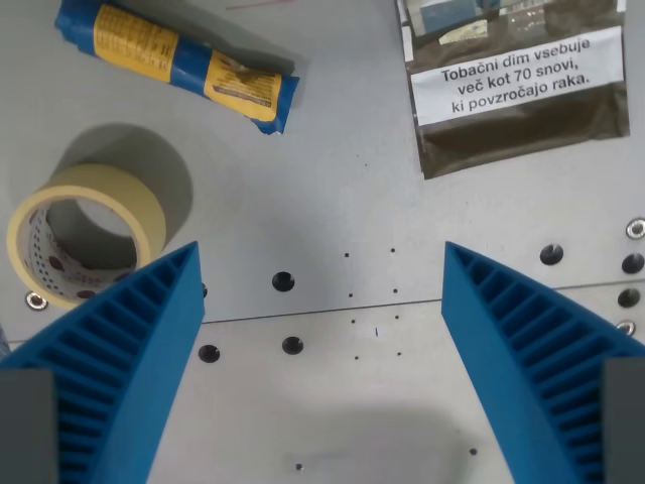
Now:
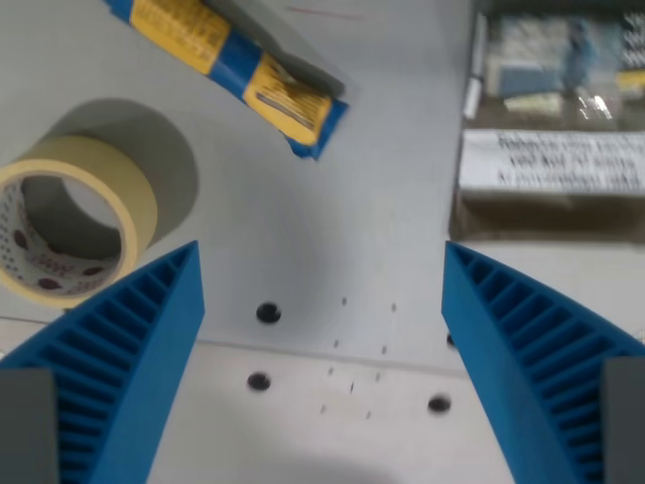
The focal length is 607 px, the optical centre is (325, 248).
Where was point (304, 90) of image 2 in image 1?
[256, 74]
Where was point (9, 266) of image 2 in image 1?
[50, 286]
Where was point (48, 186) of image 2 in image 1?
[68, 213]
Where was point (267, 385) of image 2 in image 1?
[301, 347]
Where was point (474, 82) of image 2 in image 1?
[405, 29]
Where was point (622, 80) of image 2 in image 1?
out of view
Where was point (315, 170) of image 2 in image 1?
[286, 142]
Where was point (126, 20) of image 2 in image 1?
[92, 53]
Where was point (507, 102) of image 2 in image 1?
[440, 39]
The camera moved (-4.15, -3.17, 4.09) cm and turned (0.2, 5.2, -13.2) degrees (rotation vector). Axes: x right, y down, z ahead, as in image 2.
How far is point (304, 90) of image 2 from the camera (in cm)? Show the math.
Match in image 1: (256, 74)
Lens distortion: small
With the camera's turn undone = (256, 74) rotated by (-0.2, -5.2, 13.2) degrees = (242, 57)
Disparity in x = 242 - 304 = -62 px
Pixels from centre = 242 - 325 = -83 px
Depth = (focal length × move right - pixels from centre × move ahead) / disparity = (607 × (-4.15) - (-83) × 4.09) / (-62) = (-2519.05 - (-339.47)) / (-62) = -2179.58 / (-62) = 35.2 cm
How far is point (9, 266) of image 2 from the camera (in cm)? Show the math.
Match in image 1: (50, 286)
Lens distortion: small
With the camera's turn undone = (50, 286) rotated by (-0.2, -5.2, 13.2) degrees = (-21, 217)
Disparity in y = 217 - 266 = -49 px
Pixels from centre = 217 - 248 = -31 px
Depth = (focal length × move down - pixels from centre × move ahead) / disparity = (607 × (-3.17) - (-31) × 4.09) / (-49) = (-1924.19 - (-126.79)) / (-49) = -1797.4 / (-49) = 36.7 cm
